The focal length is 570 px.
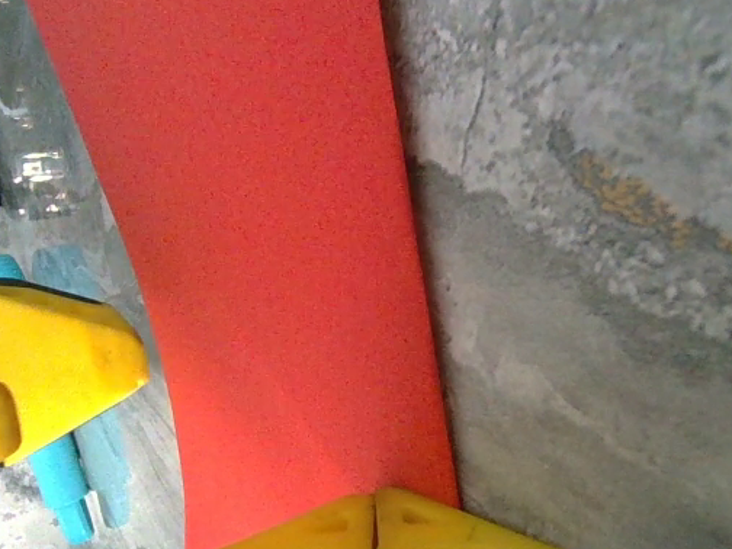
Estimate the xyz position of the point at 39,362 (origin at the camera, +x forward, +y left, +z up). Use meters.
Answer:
(0.172, 0.100, -0.027)

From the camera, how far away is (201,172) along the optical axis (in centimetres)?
11.2

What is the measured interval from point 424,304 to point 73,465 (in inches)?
18.29

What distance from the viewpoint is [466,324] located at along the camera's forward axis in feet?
0.24

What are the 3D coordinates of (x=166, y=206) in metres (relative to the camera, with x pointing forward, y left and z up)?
(0.127, 0.044, 0.015)

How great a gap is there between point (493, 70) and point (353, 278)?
0.04 meters

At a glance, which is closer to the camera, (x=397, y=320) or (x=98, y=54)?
(x=397, y=320)

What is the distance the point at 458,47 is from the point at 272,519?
106 millimetres

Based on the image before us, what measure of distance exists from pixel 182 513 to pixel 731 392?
219 mm

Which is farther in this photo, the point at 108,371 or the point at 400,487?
the point at 108,371

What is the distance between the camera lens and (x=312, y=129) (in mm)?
85

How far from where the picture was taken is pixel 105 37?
0.420 ft

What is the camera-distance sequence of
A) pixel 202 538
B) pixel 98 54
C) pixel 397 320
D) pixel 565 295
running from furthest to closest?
pixel 202 538, pixel 98 54, pixel 397 320, pixel 565 295

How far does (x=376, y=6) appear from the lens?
0.07 meters

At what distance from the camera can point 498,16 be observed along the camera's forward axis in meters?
0.06

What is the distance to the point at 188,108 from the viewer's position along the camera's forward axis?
0.359ft

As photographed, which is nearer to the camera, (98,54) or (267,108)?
(267,108)

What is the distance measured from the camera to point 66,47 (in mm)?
145

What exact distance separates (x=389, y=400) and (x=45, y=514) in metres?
0.77

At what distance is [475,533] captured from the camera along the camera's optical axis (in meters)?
0.07

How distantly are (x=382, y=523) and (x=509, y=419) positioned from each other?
2.3cm

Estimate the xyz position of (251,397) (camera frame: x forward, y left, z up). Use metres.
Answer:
(0.119, 0.024, -0.026)

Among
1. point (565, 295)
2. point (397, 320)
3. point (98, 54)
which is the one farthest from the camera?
point (98, 54)
